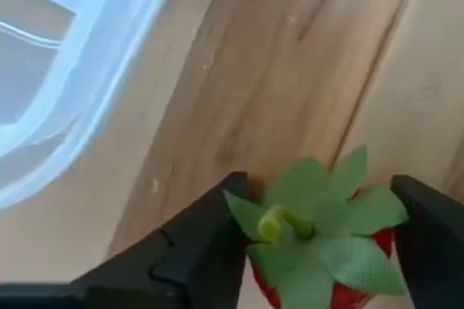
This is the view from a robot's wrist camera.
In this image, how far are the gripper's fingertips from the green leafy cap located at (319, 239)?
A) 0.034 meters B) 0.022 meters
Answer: B
